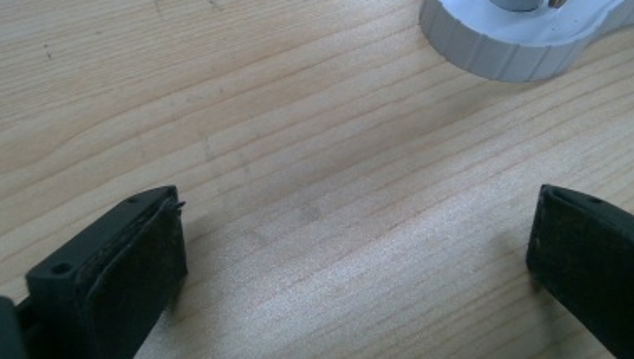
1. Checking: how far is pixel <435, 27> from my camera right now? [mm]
127 mm
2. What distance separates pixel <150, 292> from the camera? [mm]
70 mm
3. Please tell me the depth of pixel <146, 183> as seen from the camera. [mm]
106 mm
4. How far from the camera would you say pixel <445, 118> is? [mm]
117 mm
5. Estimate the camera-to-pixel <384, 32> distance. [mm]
134 mm
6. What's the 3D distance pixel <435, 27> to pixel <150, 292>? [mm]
120 mm
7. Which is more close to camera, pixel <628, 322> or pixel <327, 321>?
pixel <628, 322>
